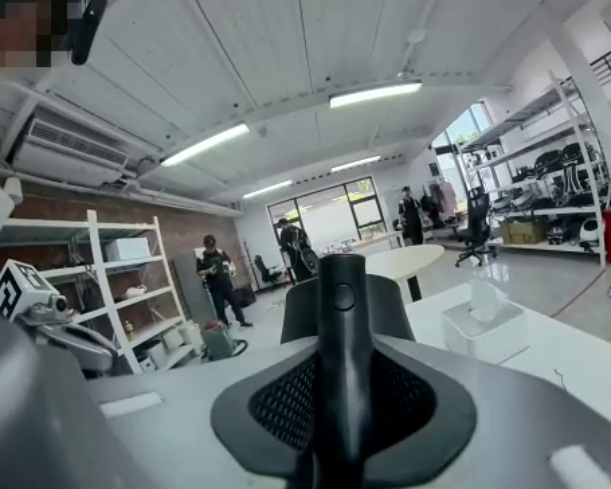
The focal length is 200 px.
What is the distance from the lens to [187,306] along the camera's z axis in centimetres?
352.1

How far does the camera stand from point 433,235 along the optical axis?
4750 millimetres

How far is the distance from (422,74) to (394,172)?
9.732 ft

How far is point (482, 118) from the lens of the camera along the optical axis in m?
4.295

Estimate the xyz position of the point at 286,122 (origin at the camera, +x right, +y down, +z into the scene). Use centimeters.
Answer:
(-33.5, -178.8, 277.0)

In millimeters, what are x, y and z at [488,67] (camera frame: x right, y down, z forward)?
(2493, -2604, 1574)

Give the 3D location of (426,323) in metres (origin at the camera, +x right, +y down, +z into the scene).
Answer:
(0.293, 0.203, 0.432)

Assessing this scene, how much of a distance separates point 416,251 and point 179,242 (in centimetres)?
417.8

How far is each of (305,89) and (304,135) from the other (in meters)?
1.096

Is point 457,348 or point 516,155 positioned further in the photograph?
point 516,155

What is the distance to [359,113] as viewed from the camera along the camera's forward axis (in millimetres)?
2851

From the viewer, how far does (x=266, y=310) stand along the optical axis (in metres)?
4.056

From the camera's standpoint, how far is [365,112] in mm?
2839

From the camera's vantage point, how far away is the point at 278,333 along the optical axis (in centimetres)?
270.7

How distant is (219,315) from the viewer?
338.1cm

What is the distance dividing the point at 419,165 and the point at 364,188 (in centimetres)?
171.3

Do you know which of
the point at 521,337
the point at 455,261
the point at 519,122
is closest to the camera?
the point at 521,337

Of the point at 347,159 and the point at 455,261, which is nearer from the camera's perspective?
the point at 455,261

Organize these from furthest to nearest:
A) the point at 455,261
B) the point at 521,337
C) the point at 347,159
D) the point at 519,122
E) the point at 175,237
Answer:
the point at 347,159
the point at 175,237
the point at 455,261
the point at 519,122
the point at 521,337

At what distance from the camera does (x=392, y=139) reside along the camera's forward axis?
148.76 inches

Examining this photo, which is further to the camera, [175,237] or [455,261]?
[175,237]

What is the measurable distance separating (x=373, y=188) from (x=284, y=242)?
2.805 metres

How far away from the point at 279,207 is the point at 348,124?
279.1cm
